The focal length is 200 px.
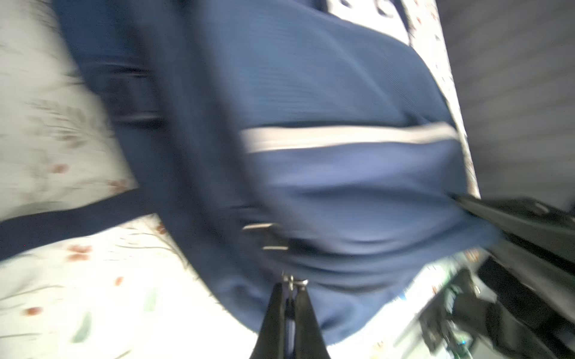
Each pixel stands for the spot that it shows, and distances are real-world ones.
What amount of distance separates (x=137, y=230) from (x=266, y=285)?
13.2 centimetres

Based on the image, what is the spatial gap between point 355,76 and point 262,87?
0.06 metres

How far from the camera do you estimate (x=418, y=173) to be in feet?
0.35

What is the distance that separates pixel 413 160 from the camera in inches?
4.09

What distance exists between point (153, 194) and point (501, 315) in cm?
52.2

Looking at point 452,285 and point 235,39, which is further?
point 452,285

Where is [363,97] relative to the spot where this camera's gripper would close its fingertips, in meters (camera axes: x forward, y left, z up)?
(0.016, -0.043, 0.093)

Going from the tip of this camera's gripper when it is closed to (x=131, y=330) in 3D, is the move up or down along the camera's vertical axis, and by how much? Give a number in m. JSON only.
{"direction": "down", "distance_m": 0.069}

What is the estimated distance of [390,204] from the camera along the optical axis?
91mm

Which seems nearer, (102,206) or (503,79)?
(102,206)

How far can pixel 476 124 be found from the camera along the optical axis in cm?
54.7

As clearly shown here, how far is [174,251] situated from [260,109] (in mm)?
173

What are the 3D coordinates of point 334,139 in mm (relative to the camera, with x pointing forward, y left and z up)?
(85, -20, 16)

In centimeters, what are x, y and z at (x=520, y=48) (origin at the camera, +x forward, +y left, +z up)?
(45.8, -53.2, 28.0)

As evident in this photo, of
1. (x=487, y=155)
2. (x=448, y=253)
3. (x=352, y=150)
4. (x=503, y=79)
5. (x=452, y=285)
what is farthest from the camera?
(x=487, y=155)

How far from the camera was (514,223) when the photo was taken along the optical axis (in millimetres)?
111

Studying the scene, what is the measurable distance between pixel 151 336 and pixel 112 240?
86 mm

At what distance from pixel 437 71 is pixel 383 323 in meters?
0.53

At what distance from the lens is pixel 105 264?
0.17 metres

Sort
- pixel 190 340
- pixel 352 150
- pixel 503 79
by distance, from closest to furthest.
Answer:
pixel 352 150 < pixel 190 340 < pixel 503 79

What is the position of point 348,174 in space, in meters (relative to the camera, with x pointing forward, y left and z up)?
(0.083, -0.025, 0.002)

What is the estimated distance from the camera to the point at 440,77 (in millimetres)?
486

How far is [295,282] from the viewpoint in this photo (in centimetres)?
8.5

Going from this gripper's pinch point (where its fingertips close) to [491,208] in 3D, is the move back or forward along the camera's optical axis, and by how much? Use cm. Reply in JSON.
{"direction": "forward", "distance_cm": 2.1}

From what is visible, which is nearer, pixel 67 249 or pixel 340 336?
pixel 340 336

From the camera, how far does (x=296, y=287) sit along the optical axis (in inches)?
3.27

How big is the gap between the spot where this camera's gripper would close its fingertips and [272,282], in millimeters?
31
